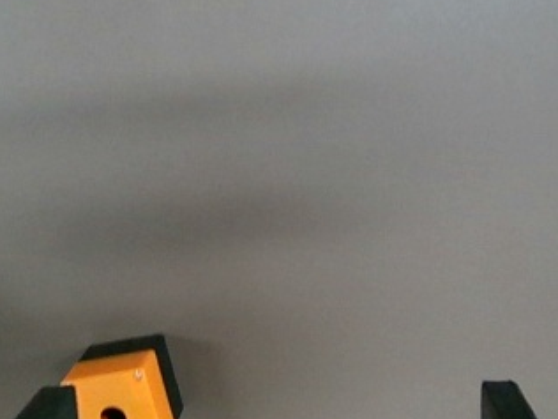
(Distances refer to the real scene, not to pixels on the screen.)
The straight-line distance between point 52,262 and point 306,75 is 10.9 inches.
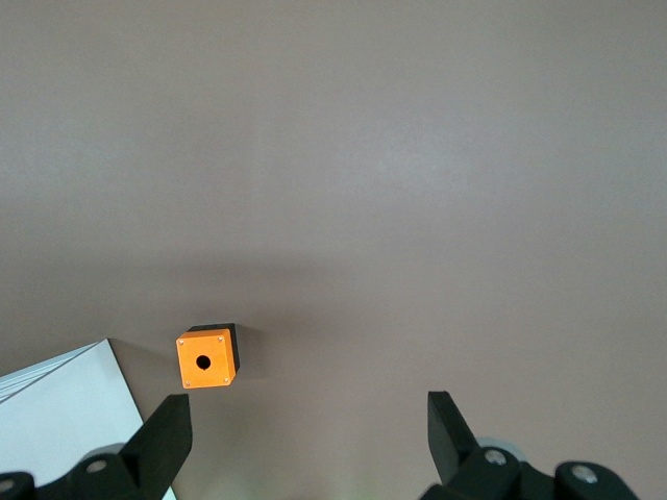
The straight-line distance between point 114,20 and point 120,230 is 12.4 inches.
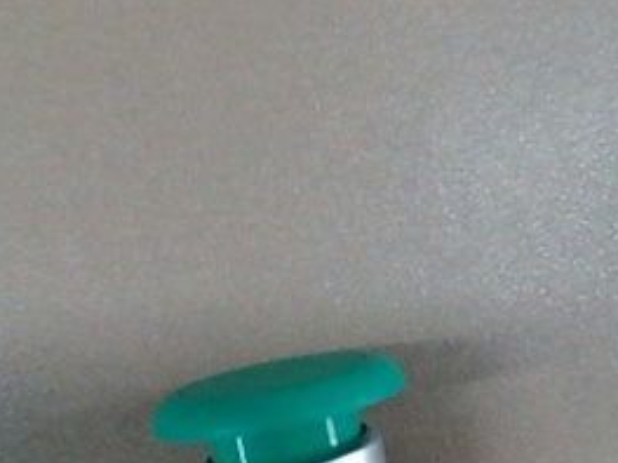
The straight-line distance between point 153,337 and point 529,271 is 2.6 inches.
